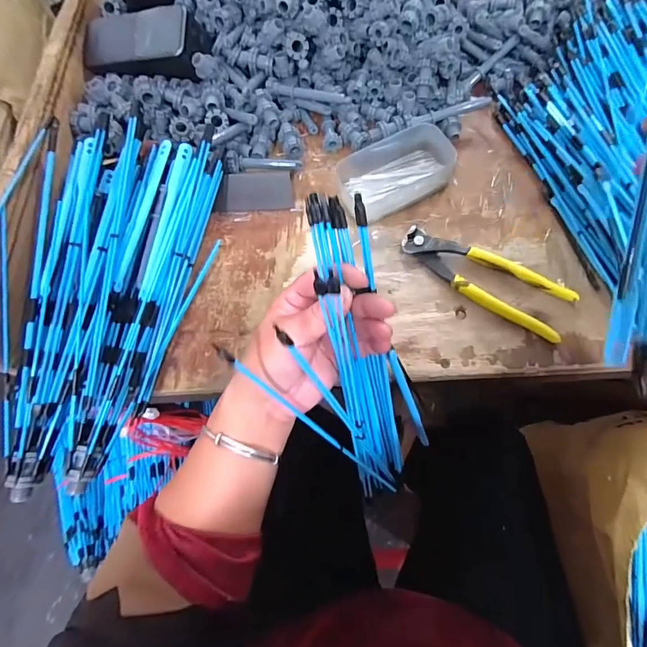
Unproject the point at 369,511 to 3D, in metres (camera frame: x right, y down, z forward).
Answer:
(0.120, 0.469, 1.069)

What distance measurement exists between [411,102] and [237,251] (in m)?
0.24

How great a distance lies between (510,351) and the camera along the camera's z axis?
35.9 cm

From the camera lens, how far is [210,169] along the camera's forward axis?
1.308ft

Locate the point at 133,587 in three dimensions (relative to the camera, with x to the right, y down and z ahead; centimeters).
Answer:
(-11.6, 16.2, 27.5)

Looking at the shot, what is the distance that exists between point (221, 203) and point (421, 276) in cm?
22.1

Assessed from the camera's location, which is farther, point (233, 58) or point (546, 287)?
point (233, 58)

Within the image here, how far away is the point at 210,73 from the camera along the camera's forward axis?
44.7cm

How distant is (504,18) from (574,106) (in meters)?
0.14

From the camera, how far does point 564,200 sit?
39.2 cm

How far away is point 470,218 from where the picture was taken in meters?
0.41

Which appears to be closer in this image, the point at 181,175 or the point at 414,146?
the point at 181,175

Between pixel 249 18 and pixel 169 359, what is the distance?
15.45 inches

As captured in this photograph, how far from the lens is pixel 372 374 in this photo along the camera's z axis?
1.076ft

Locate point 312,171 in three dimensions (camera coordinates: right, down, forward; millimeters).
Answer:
(-11, -168, 453)

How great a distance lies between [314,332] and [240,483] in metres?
0.12

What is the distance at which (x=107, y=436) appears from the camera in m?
0.35

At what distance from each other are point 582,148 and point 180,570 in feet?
1.57

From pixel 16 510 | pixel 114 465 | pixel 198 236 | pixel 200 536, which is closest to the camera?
pixel 200 536

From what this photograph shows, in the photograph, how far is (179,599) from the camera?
0.28 metres

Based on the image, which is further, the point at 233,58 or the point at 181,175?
the point at 233,58

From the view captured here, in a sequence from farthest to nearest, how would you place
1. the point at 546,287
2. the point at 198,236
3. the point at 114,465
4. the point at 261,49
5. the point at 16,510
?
1. the point at 16,510
2. the point at 114,465
3. the point at 261,49
4. the point at 198,236
5. the point at 546,287

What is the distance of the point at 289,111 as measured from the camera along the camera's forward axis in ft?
1.52
